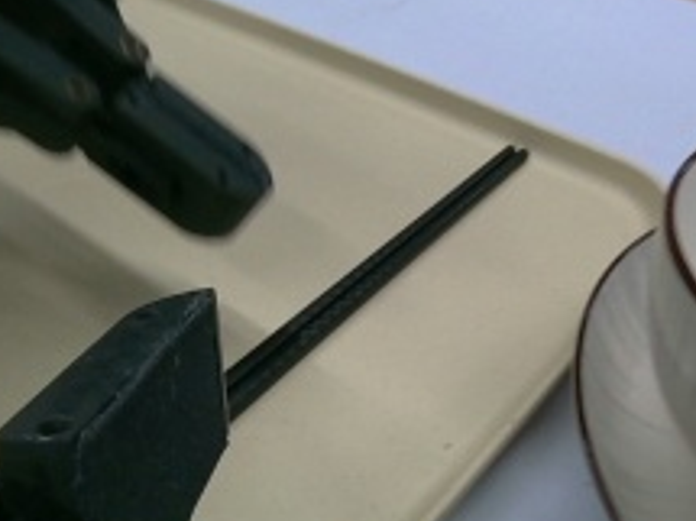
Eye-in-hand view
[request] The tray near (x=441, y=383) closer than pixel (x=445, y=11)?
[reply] Yes
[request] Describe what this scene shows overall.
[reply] A pair of dark chopsticks lies diagonally on a cream-coloured tray, which rests on a pale surface. Two dark gripper fingers reach in from the left. At the right edge, part of some whitish dishware with a dark brown rim is visible.
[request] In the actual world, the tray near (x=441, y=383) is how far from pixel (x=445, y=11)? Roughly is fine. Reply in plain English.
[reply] Estimated: 274 millimeters.
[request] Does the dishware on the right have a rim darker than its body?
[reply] Yes, it does.
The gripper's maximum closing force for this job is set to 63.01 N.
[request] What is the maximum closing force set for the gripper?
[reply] The maximum closing force is set to 63.01 N.
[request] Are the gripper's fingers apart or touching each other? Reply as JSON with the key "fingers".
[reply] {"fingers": "apart"}
